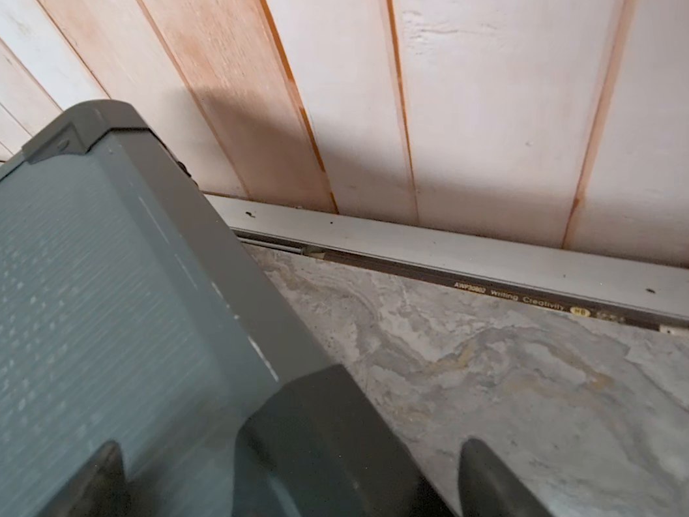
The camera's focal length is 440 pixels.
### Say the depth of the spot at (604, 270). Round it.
roughly 21cm

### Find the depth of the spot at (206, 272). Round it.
roughly 12cm

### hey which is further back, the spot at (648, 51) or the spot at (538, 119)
the spot at (538, 119)

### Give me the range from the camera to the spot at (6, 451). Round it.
roughly 11cm

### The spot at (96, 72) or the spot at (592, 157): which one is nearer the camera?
the spot at (592, 157)

